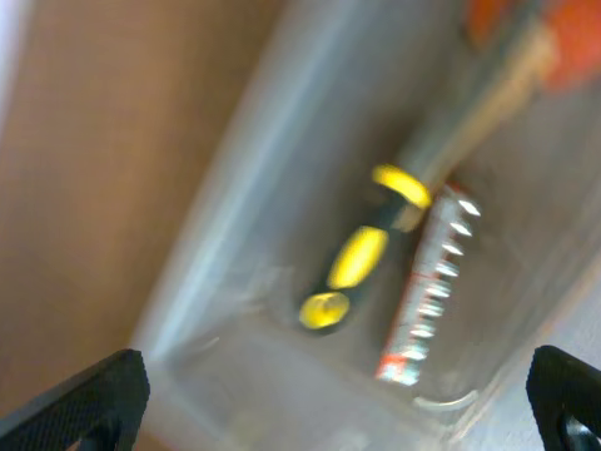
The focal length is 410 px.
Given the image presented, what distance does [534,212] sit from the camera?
231mm

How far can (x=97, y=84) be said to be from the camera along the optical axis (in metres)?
0.314

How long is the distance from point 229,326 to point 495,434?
197 mm

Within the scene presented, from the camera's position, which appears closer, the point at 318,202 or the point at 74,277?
the point at 318,202

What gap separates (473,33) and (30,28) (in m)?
0.319

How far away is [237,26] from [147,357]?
25.5cm

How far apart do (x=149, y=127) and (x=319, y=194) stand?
0.136 m

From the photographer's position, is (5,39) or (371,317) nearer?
(371,317)

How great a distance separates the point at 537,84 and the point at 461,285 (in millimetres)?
128

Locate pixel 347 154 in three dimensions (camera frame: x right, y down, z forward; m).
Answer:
(0.031, -0.046, 0.262)

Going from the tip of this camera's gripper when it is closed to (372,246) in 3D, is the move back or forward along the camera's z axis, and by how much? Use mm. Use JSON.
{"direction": "forward", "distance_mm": 149}

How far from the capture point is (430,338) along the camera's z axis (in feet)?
0.853

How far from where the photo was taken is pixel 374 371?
0.274 m

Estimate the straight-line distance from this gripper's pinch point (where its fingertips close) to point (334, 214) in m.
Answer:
0.180

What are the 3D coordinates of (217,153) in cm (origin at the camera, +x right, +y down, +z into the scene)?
(-5.7, -5.0, 29.1)

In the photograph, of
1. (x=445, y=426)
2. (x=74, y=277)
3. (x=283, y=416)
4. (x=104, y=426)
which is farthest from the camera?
(x=74, y=277)

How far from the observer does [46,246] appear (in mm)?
348

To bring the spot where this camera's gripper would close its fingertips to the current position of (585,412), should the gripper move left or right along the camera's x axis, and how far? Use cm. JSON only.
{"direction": "right", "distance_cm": 4.4}

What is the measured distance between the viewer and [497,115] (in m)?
0.231

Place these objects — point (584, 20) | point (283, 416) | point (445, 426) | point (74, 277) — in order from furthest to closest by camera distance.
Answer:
1. point (74, 277)
2. point (283, 416)
3. point (445, 426)
4. point (584, 20)

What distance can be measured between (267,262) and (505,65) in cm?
19.6

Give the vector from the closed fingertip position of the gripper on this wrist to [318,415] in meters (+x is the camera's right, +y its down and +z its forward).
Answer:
(0.005, 0.103, 0.197)

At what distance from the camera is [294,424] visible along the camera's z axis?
298 millimetres

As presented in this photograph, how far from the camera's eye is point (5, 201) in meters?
0.355

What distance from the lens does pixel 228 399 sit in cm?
31.3

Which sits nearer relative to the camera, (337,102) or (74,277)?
(337,102)

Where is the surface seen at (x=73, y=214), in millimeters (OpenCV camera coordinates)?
(-177, -8, 335)
